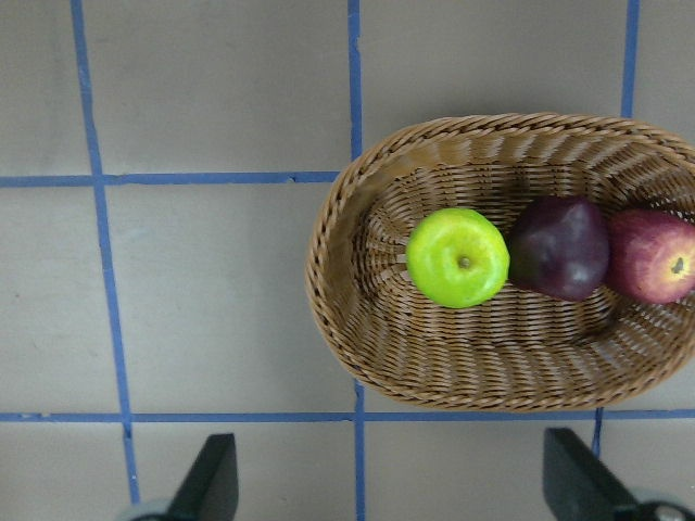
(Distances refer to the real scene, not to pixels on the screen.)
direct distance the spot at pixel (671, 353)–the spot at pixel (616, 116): 20.8cm
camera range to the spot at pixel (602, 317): 46.8cm
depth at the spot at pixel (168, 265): 47.8cm
